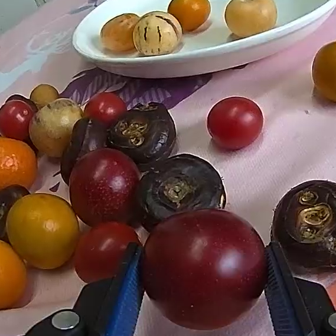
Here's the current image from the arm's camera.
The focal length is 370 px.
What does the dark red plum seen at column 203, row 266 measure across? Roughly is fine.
0.04 metres

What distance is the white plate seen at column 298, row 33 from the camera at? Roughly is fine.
0.24 metres

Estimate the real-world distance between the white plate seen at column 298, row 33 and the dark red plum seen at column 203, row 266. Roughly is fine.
0.19 metres

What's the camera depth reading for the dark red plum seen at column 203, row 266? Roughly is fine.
0.10 metres

